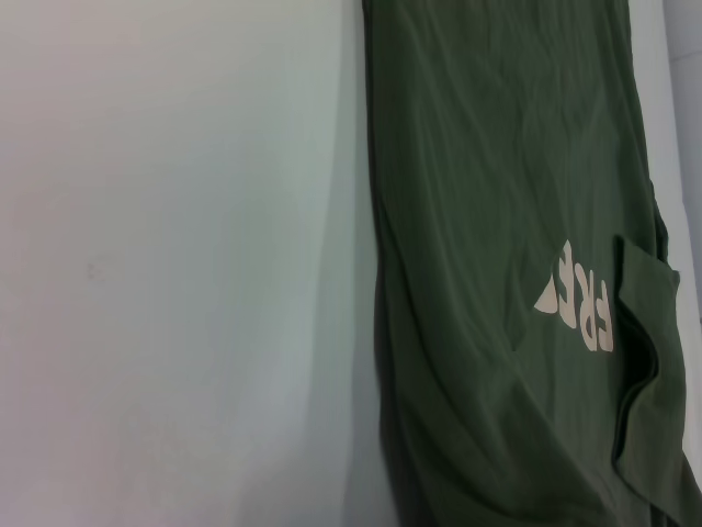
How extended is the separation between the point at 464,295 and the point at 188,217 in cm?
11.4

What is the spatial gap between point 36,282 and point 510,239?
21.7cm

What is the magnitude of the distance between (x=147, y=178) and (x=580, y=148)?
1.128ft

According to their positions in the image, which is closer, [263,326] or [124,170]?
[124,170]

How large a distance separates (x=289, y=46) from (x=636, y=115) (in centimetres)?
45.5

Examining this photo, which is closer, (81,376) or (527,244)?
(81,376)

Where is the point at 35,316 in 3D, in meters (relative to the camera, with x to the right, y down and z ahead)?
(-0.050, 0.008, 0.109)

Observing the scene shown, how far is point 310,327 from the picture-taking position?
17.0 centimetres

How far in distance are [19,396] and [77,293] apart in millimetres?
20

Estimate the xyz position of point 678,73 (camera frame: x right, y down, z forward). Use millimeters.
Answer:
(464, -271, 935)

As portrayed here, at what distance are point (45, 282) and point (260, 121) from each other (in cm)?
7.2

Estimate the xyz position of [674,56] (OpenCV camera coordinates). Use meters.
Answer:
(0.463, -0.297, 0.945)

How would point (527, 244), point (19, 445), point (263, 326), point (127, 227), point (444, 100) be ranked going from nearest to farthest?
point (19, 445), point (127, 227), point (263, 326), point (444, 100), point (527, 244)

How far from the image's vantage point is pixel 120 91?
0.13 m

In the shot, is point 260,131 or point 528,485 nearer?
point 260,131

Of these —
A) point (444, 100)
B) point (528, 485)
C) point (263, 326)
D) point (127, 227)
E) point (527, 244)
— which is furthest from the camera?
point (527, 244)

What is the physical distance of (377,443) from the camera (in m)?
0.19

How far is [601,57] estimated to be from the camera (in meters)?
0.51

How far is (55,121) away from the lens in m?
0.12

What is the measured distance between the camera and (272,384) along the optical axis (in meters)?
0.15

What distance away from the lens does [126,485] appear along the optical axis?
4.67 inches

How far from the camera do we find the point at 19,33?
114 millimetres

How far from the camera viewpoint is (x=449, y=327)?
19.8 centimetres
